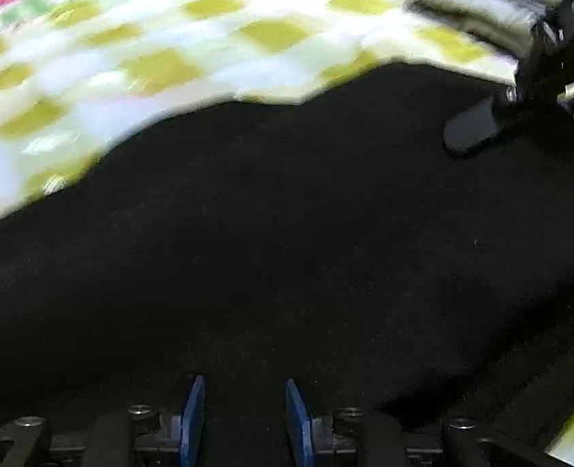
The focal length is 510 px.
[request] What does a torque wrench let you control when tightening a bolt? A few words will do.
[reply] How much twisting force is applied
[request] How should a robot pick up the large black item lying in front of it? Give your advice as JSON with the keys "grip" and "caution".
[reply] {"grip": "pinch a fold or an edge gently and lift slowly", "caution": "avoid also grabbing the patterned layer underneath"}
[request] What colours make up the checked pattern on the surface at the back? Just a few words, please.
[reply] Yellowish green and white
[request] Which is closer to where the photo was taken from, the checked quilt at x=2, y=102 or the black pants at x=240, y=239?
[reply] black pants
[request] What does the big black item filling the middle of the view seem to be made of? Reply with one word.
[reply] Fabric
